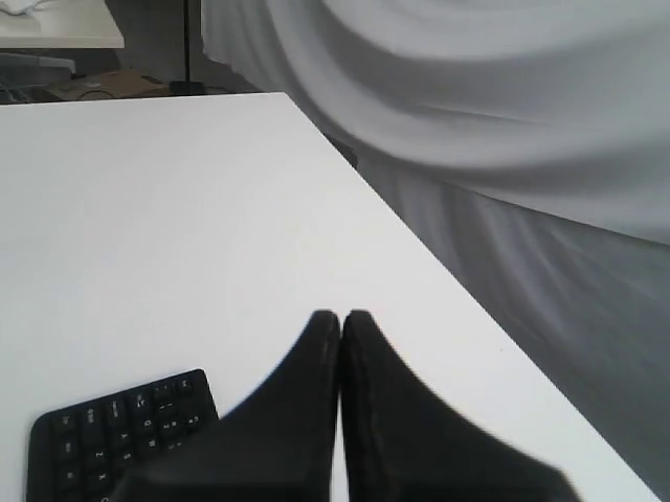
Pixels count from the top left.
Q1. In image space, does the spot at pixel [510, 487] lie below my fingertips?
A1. Yes

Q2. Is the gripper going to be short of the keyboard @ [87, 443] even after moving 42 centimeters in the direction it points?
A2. No

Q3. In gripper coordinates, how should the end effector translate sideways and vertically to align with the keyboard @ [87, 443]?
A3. Left 19.4 centimeters and down 22.8 centimeters

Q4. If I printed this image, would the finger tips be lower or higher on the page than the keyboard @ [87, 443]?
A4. Higher

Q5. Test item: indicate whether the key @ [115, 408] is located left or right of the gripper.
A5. Left

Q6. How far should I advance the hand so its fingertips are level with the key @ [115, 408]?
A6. About 25.8 centimeters

